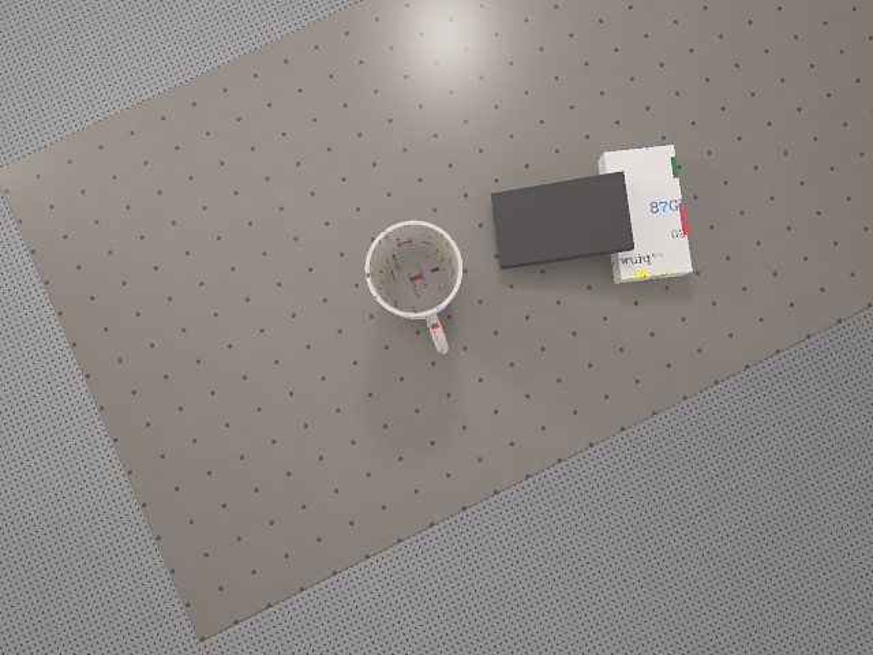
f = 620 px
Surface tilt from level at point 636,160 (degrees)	0
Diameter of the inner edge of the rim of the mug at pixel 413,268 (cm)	7.7
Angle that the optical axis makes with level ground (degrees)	85
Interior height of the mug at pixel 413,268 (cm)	9.3
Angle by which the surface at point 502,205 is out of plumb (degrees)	78
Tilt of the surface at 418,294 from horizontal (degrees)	0
